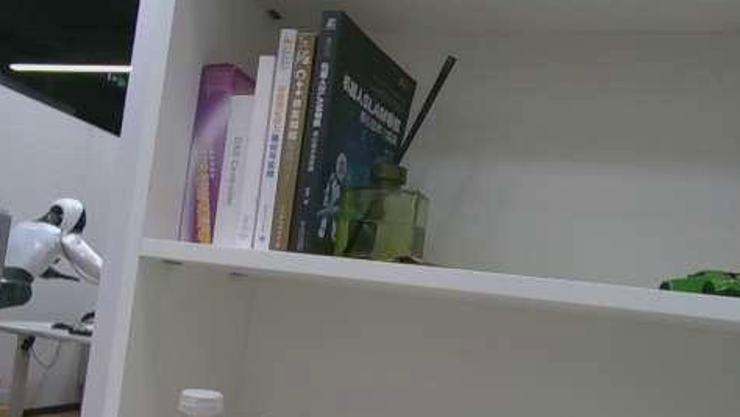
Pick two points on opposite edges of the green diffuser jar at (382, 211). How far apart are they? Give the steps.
True size ≈ 9.4 cm
Edge pixels: (343, 206), (426, 217)
Apparent size = √((426 − 343)² + (217 − 206)²) = 84 px
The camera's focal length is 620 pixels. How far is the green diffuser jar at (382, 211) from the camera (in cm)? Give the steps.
Depth = focal length × true size / apparent size = 620 × 9.4 / 84 = 69.4 cm
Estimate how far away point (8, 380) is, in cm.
390.7
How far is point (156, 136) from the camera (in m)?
0.623
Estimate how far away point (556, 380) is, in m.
0.726
